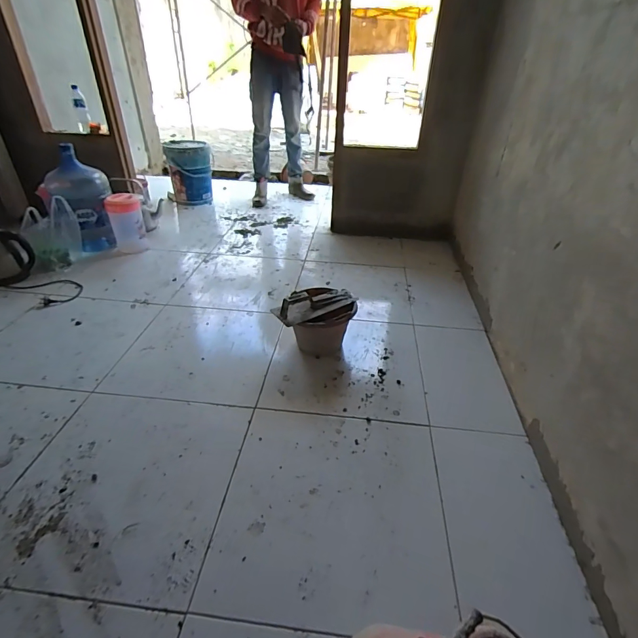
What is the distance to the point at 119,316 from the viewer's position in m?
1.444

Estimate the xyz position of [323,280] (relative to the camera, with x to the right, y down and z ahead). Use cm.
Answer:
(2.2, -17.3, 172.1)

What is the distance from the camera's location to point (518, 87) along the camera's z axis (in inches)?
52.09

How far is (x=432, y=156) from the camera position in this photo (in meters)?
1.962

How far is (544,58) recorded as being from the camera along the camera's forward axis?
1.156 meters

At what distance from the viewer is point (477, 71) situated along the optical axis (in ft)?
5.608

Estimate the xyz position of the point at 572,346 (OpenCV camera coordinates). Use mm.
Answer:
(573, 61, 859)

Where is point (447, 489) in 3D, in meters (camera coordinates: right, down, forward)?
(0.305, 0.407, 0.907)

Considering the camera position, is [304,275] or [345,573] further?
[304,275]

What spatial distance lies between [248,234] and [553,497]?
1827mm

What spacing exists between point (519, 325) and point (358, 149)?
1294 millimetres

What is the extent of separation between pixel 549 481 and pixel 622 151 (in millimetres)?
740

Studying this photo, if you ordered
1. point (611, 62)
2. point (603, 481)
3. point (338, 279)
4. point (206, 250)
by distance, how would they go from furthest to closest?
1. point (206, 250)
2. point (338, 279)
3. point (611, 62)
4. point (603, 481)

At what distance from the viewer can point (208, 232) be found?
217.2 cm

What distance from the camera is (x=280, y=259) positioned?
6.241ft

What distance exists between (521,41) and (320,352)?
1286mm

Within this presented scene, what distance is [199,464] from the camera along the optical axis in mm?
936

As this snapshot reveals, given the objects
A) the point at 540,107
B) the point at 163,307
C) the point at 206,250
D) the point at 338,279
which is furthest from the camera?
the point at 206,250

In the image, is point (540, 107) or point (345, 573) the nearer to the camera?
point (345, 573)

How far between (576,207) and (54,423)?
143.7 cm

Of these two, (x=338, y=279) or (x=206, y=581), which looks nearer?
(x=206, y=581)

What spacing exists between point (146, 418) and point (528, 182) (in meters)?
1.325

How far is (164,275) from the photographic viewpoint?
175.0 cm
